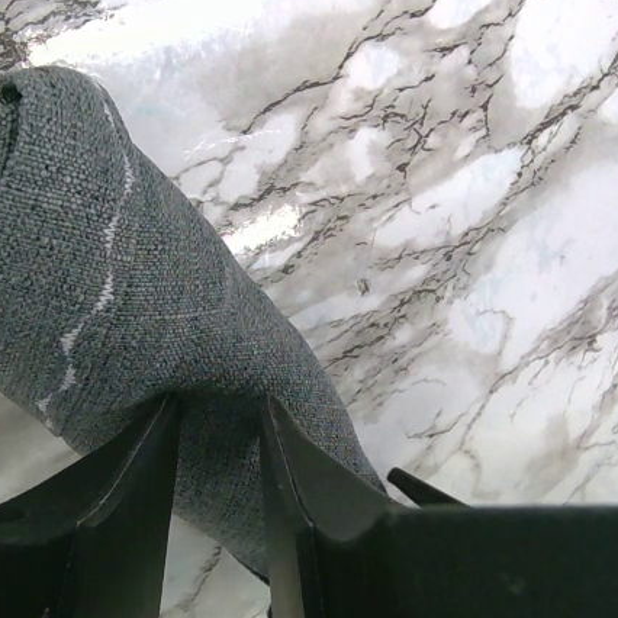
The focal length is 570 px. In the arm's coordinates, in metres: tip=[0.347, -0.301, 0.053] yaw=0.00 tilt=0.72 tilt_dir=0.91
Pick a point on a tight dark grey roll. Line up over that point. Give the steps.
Tight dark grey roll: at (108, 299)
Where the gripper would land: (217, 407)
Error right in the picture ≈ -0.027 m
Error up in the picture ≈ 0.034 m
Picture right, in the arm's axes = (cos(yaw), sin(yaw)) = (cos(0.00), sin(0.00)) = (1.000, 0.000)
Picture up, in the arm's axes = (-sin(yaw), cos(yaw)) = (0.000, 1.000)
Move = error right * picture right + error up * picture up = -0.027 * (1.000, 0.000) + 0.034 * (0.000, 1.000) = (-0.027, 0.034) m
Target = tip + move = (0.347, -0.301) + (-0.027, 0.034) = (0.320, -0.267) m
Length of the move = sqrt((-0.027)^2 + 0.034^2) = 0.043 m
Lined up already (within 0.02 m)? 0.043 >= 0.02, so no
